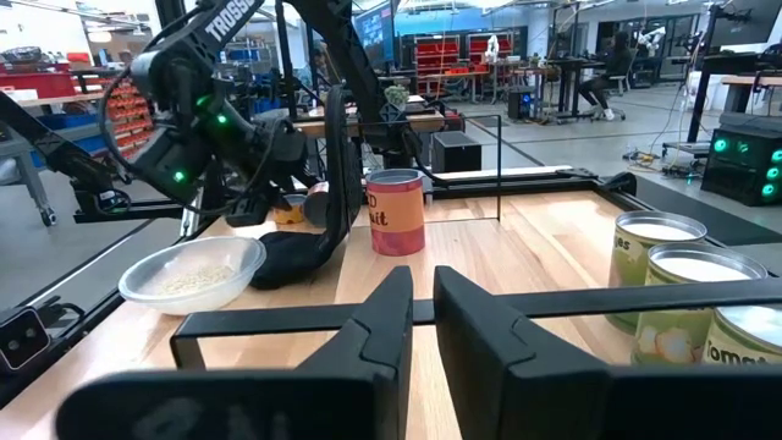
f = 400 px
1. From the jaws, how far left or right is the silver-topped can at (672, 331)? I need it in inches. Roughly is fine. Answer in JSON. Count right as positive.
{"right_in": 8}
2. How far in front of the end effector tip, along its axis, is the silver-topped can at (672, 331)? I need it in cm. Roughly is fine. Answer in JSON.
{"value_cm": 14}
